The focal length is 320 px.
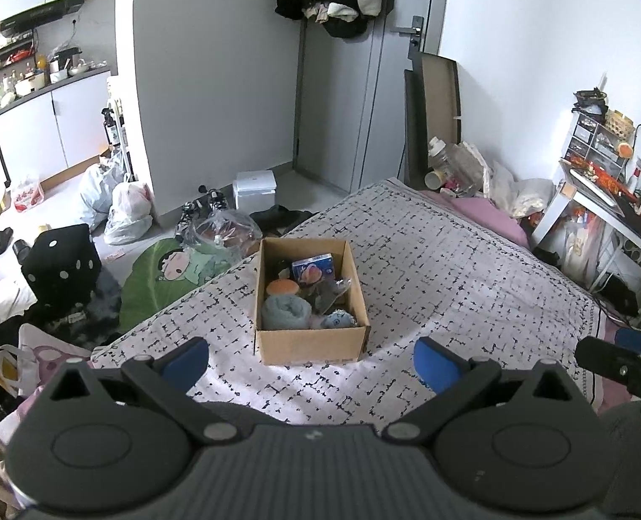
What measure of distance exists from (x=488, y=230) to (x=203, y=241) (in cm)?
105.9

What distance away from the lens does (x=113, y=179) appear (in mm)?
1229

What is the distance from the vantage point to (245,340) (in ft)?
1.591

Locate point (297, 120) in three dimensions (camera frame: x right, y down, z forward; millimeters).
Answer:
(-128, -815, 1710)

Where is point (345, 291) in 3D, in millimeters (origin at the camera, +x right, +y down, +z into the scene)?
(43, 53, 529)

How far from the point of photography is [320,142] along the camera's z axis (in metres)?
1.679

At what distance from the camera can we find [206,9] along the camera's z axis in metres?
0.931

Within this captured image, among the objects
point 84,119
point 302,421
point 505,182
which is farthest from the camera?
point 84,119

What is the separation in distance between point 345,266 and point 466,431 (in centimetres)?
49.0

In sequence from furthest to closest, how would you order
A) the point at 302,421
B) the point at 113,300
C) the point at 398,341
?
1. the point at 113,300
2. the point at 398,341
3. the point at 302,421

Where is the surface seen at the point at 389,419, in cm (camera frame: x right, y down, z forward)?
(9.7, 22.2, 39.0)

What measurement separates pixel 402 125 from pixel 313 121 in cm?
56.0

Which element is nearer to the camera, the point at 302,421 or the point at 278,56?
the point at 302,421

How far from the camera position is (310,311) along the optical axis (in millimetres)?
467

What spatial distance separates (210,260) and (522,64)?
57.22 inches

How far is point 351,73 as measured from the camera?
1.333 metres

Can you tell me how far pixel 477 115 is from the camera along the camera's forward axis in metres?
1.046

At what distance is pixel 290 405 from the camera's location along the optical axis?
407 millimetres

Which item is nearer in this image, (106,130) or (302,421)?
(302,421)

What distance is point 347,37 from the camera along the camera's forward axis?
1.174 metres

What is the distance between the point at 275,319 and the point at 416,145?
764 mm

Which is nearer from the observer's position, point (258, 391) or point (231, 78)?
point (258, 391)

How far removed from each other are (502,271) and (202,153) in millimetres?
1336
